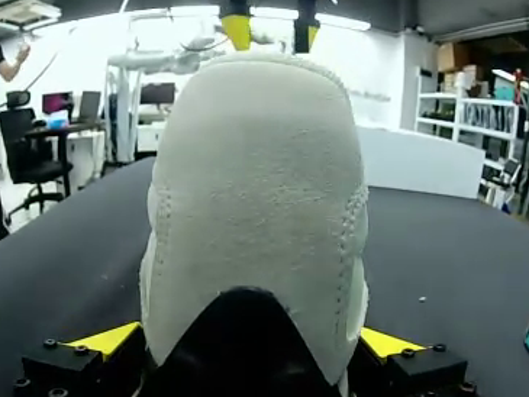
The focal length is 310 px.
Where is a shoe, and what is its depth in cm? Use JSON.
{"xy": [254, 200], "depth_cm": 7.5}
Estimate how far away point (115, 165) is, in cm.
195.0
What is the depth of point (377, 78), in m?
4.260
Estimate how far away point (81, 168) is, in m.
2.334
